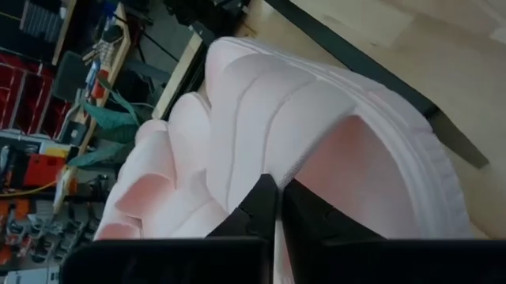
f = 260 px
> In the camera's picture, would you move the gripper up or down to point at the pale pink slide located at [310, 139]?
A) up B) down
A
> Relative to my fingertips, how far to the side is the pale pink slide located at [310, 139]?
Right 1.0 cm.
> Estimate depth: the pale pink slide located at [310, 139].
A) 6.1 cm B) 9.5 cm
B
